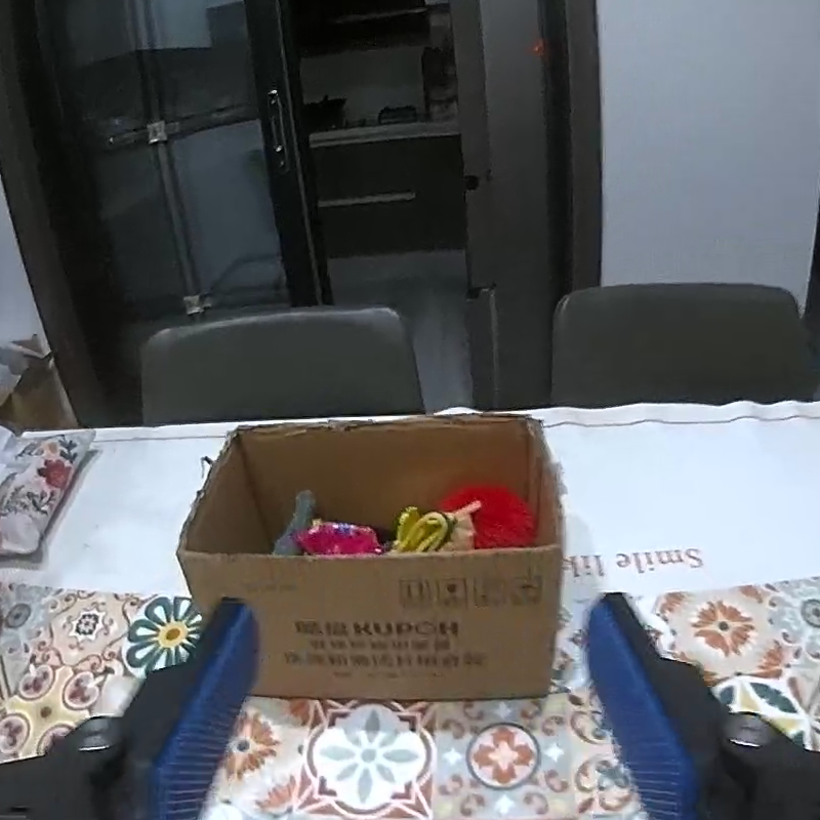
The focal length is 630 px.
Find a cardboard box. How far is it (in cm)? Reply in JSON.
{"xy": [372, 607], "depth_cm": 36.5}
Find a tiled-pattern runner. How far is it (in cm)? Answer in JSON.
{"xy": [492, 770], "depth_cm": 37.6}
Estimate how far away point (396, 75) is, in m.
3.167
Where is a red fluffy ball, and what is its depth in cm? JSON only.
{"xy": [488, 503], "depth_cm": 46.3}
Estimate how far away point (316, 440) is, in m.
0.474
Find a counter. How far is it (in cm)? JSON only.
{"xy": [767, 517], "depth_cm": 54.4}
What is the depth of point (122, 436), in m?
0.777
